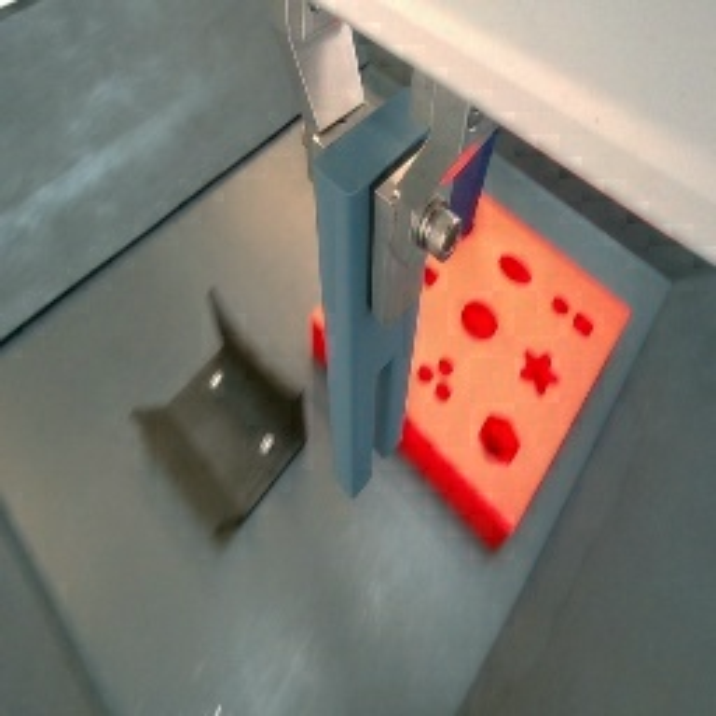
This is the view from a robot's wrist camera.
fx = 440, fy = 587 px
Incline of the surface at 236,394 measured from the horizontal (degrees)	3
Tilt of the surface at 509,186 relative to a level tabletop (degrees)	0
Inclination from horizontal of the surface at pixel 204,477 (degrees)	51
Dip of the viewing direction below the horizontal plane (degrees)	58
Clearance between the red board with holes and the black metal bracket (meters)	0.09
